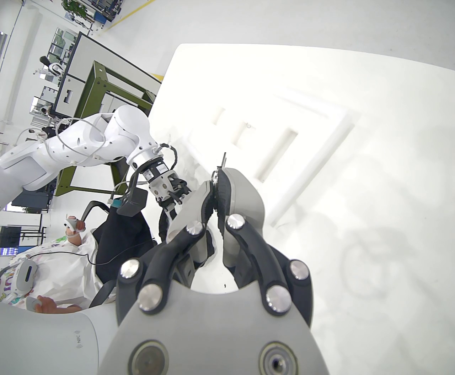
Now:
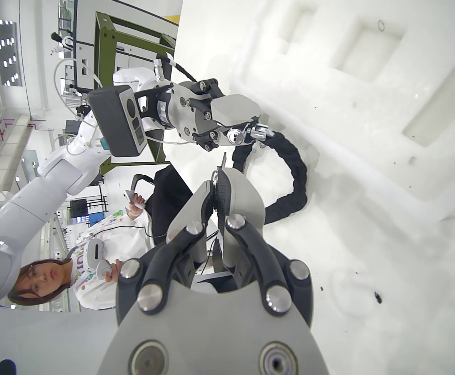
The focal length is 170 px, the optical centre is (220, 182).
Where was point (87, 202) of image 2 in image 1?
[21, 232]
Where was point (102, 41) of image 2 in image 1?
[94, 87]
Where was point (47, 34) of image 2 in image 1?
[35, 55]
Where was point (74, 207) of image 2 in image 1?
[5, 235]
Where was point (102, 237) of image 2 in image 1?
[38, 260]
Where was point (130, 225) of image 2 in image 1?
[71, 252]
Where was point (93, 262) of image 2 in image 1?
[22, 284]
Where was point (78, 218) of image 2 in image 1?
[4, 250]
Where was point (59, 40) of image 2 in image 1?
[47, 64]
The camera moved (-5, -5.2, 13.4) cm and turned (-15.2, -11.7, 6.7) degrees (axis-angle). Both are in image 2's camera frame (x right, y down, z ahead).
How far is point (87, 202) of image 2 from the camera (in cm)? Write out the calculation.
Match in image 1: (21, 232)
Lens distortion: too large to triangulate
Depth ≈ 478.4 cm
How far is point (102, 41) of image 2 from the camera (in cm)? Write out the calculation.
Match in image 1: (94, 87)
Lens distortion: too large to triangulate
Depth ≈ 54.8 cm
